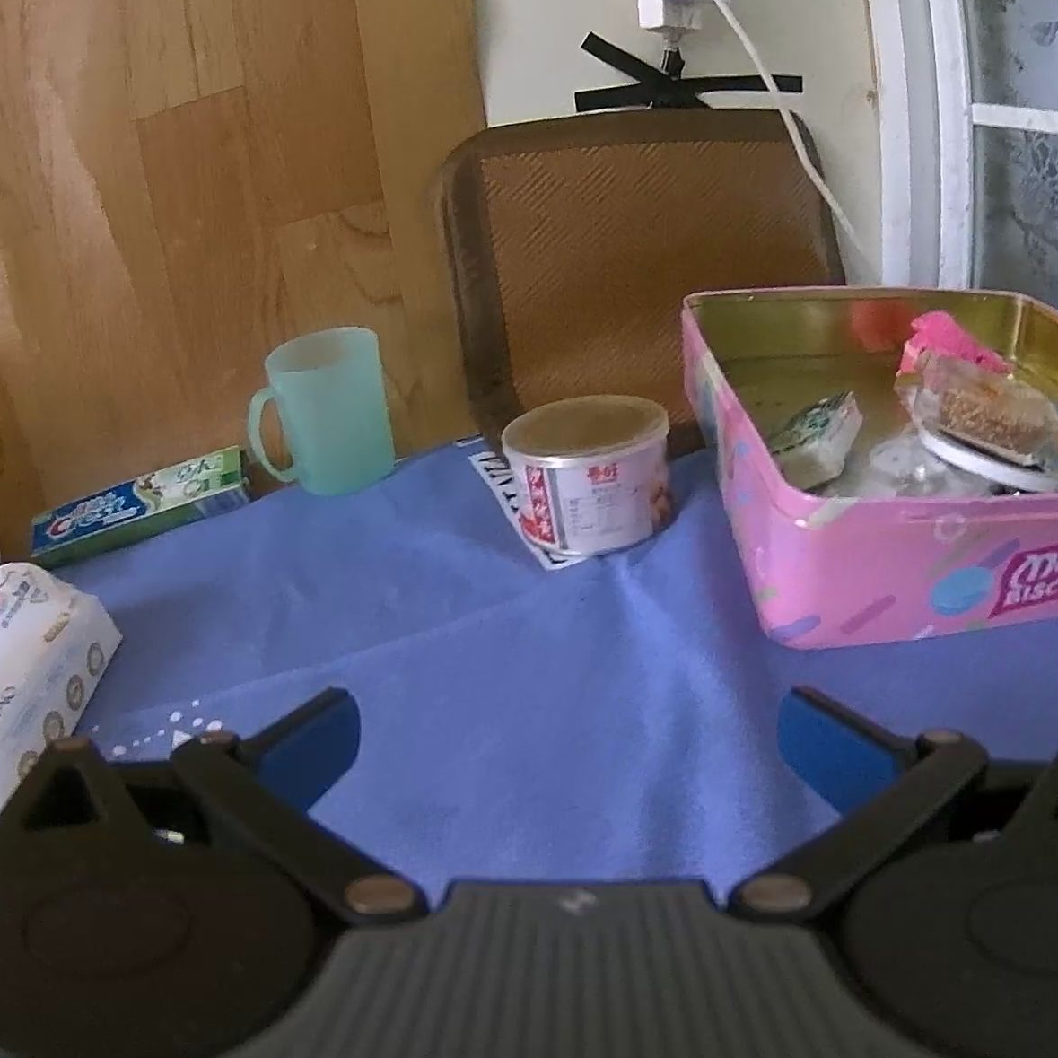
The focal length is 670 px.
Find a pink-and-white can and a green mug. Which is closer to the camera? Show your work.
Pink-and-white can: pixel (588, 459), depth: about 30.5 cm
Green mug: pixel (324, 381), depth: about 39.9 cm
Comparison: 30.5 < 39.9
Answer: pink-and-white can
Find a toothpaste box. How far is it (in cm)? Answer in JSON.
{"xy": [204, 486], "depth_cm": 43.3}
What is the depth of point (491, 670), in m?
0.27
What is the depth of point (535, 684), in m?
0.26
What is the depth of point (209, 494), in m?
0.43
